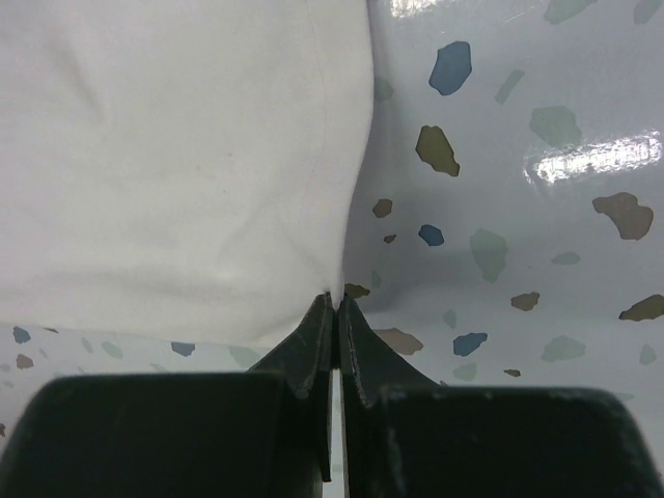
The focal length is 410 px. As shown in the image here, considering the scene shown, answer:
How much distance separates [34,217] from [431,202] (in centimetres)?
20.3

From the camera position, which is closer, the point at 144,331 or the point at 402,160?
the point at 402,160

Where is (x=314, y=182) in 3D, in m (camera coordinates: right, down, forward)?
(-0.010, -0.028, 0.156)

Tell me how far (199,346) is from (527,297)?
0.162 metres

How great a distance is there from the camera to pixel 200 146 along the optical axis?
6.48 inches

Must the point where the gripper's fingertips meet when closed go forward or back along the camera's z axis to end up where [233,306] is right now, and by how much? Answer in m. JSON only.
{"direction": "forward", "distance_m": 0.044}

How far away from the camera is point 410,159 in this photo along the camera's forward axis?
0.142 m

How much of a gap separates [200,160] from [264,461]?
0.507 feet

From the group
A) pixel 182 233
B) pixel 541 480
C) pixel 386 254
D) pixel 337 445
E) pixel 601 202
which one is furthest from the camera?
pixel 182 233

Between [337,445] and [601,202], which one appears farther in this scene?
[601,202]

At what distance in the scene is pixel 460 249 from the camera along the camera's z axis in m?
0.150

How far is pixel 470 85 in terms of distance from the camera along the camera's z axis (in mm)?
127

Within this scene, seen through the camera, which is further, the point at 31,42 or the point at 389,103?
the point at 31,42

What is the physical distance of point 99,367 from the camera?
0.839 ft

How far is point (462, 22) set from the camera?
0.120 meters

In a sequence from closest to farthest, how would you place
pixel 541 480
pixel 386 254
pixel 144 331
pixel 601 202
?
pixel 541 480 → pixel 601 202 → pixel 386 254 → pixel 144 331

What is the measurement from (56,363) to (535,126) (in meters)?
0.309

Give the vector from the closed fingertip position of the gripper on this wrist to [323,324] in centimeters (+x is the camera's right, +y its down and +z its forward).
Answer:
(-0.3, 0.1, -3.8)

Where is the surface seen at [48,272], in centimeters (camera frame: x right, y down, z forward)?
(-16.1, 0.9, 22.2)

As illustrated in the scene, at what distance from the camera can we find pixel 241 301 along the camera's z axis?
190mm

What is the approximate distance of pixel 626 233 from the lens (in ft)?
0.428

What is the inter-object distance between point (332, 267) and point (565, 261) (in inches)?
3.39

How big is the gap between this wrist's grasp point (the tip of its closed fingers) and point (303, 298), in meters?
0.034

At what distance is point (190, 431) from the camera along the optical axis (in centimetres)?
3.1

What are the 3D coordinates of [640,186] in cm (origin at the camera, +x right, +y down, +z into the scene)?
(9.2, -2.1, 12.4)

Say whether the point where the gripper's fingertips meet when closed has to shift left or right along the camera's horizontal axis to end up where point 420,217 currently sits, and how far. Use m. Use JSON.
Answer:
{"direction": "right", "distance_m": 0.031}

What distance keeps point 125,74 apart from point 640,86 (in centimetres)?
18.0
